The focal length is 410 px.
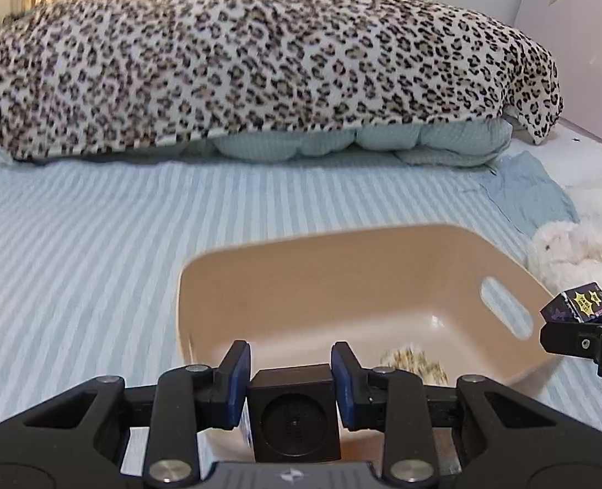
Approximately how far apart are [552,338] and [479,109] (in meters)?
0.701

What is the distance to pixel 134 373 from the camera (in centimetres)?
34.8

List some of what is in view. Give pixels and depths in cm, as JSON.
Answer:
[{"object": "black cube", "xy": [293, 409], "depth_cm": 11.9}, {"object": "striped bed sheet", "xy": [43, 267], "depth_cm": 45.9}]

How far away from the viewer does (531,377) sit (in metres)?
0.240

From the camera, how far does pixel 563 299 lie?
0.669 feet

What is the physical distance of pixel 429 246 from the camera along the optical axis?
416 mm

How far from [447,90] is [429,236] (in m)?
0.483

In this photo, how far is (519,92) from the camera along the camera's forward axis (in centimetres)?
81.9

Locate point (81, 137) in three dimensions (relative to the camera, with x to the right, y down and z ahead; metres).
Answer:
(-0.430, -0.212, 0.709)

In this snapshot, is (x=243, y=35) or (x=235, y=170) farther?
(x=235, y=170)

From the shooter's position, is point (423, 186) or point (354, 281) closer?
point (354, 281)

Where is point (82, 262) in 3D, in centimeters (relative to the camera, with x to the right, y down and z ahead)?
(-28.1, 2.2, 47.8)

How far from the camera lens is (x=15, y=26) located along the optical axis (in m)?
0.654

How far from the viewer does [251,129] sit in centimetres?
75.9

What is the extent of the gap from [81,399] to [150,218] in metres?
0.547

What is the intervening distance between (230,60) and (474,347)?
61.4 cm

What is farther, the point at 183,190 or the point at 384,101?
the point at 384,101

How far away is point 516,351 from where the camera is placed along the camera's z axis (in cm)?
34.4
